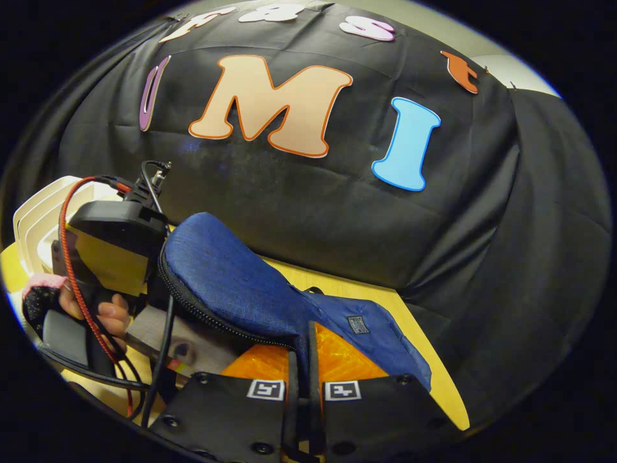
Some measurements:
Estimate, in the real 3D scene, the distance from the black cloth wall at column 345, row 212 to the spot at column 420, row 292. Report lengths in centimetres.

45.6 centimeters.

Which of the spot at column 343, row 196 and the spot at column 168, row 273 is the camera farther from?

The spot at column 343, row 196.

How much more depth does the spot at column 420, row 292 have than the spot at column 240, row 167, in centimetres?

14.6 centimeters.

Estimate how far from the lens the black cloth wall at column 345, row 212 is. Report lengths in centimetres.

55.6 centimeters.

